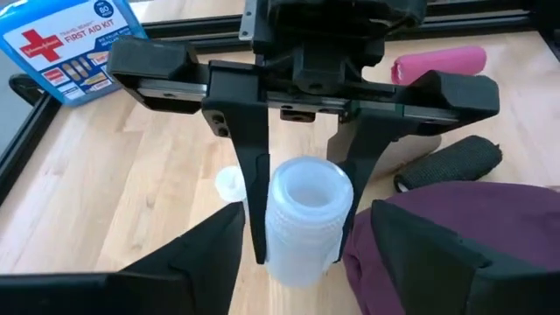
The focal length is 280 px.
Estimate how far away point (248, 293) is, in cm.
26.8
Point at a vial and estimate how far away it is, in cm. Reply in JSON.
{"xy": [306, 220], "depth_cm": 10.0}
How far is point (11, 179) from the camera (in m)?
0.367
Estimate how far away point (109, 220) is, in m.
0.326
